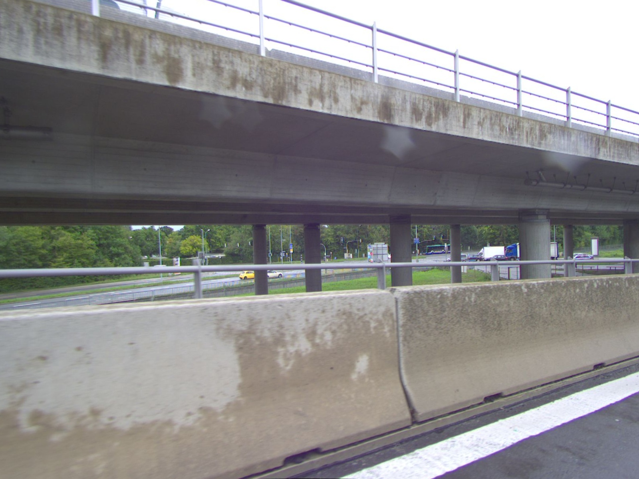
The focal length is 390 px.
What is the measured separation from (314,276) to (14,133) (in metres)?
23.5

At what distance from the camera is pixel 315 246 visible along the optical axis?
28.8 m

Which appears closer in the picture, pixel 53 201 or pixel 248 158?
pixel 248 158

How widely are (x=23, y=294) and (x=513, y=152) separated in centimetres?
6741

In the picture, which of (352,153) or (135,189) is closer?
(135,189)

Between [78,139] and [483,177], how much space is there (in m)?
12.5

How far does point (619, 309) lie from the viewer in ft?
17.9

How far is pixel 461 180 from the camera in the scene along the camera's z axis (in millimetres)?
13747

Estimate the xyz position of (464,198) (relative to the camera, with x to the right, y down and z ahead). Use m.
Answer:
(5.14, -1.39, 14.12)

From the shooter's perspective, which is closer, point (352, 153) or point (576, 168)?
point (352, 153)

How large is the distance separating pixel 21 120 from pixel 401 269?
19.0 metres

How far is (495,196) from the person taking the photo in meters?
14.9

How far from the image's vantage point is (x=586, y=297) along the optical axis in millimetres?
4978

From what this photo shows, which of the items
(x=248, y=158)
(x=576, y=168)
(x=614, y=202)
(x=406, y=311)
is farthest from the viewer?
(x=614, y=202)

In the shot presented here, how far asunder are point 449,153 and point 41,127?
30.7 feet

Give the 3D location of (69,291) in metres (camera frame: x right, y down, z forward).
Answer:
(-38.38, 7.67, 59.39)

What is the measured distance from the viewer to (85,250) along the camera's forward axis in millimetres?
76347

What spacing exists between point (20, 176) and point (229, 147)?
407cm

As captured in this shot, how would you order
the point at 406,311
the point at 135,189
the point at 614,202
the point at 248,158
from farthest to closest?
1. the point at 614,202
2. the point at 248,158
3. the point at 135,189
4. the point at 406,311

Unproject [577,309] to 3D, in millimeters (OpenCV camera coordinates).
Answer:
(3146, 823, 4866)

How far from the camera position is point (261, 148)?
30.8 feet

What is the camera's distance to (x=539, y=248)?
17.0 m

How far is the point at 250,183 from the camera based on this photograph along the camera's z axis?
31.8 feet
